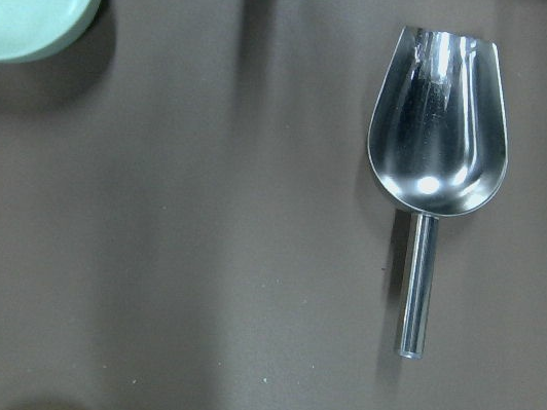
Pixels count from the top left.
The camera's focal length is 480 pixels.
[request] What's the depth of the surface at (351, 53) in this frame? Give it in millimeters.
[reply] 357 mm
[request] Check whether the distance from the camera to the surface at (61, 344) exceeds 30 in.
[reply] Nope
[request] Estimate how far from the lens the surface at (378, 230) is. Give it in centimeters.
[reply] 35.7 cm
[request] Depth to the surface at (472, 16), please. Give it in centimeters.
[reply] 35.8 cm
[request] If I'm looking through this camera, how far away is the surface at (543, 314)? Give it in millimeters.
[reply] 358 mm
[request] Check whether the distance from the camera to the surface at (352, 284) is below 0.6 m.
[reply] Yep
